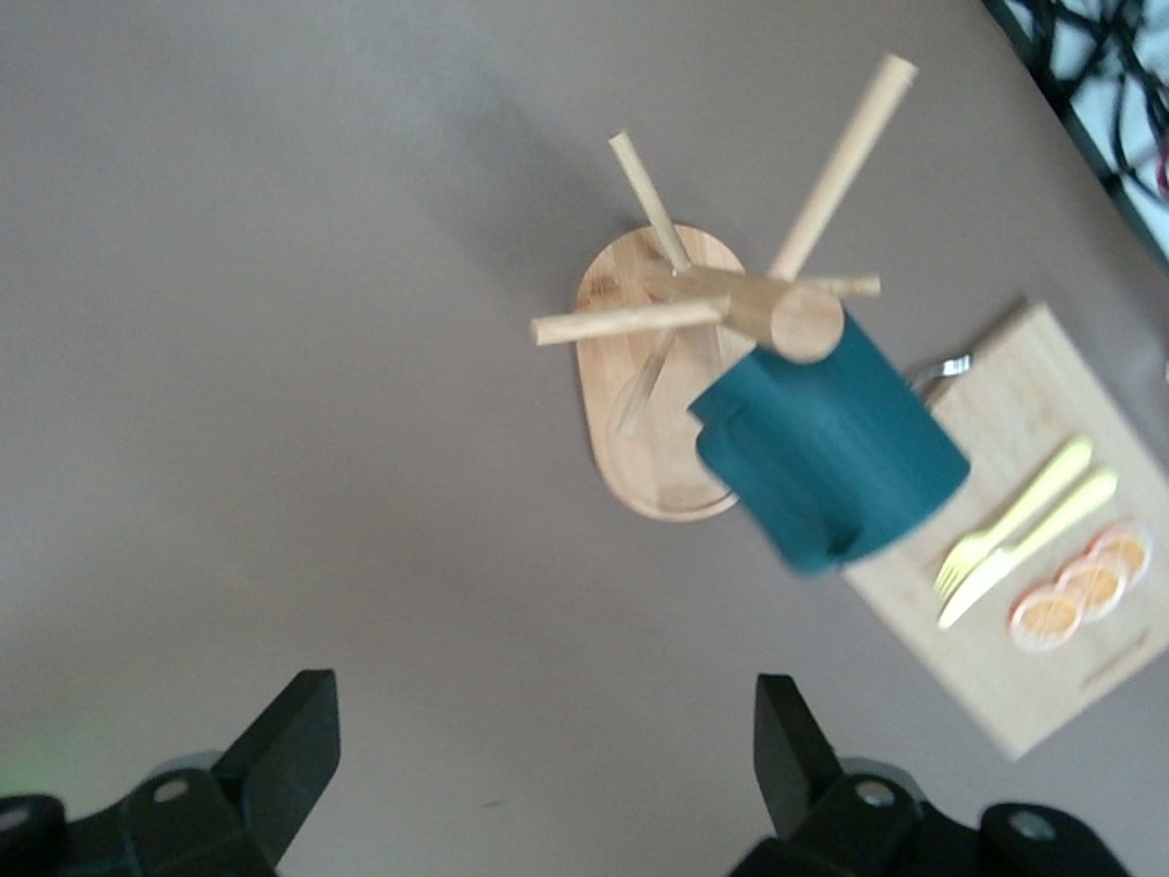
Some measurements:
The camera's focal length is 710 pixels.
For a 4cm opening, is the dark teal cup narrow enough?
No
